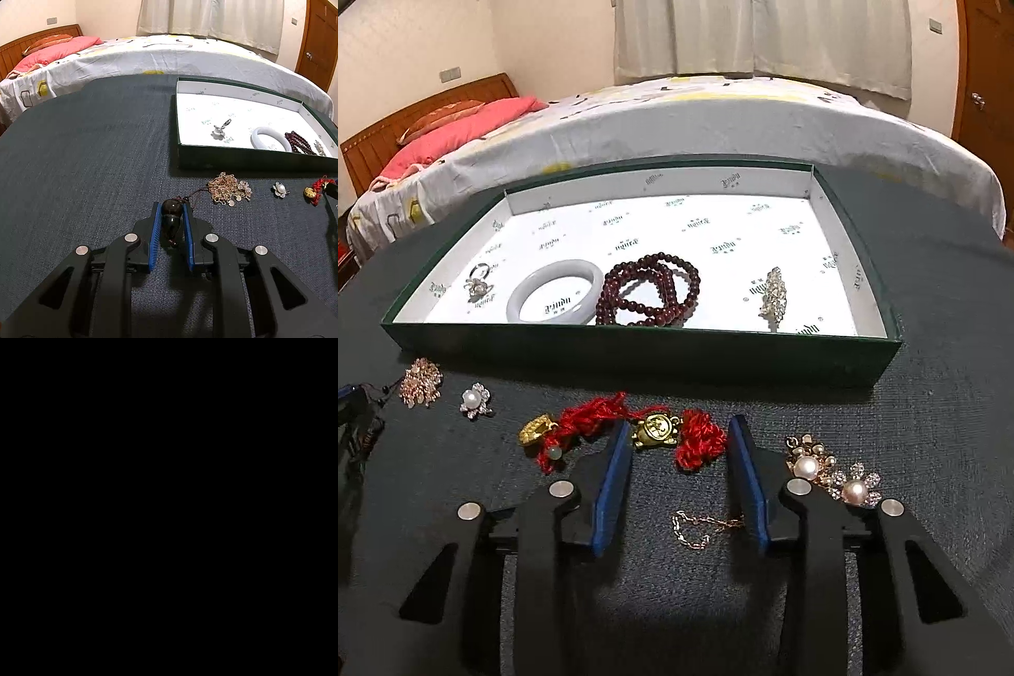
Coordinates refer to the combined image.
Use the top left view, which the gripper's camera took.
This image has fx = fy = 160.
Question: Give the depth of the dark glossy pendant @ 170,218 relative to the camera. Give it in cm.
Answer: about 10.7 cm

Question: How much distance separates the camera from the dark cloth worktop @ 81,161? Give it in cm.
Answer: about 17.9 cm

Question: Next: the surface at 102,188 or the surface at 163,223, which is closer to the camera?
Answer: the surface at 163,223

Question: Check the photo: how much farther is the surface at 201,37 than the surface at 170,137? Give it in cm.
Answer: about 107.5 cm

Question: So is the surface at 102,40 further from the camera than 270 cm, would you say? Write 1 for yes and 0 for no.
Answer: 0

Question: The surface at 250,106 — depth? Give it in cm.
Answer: about 28.0 cm

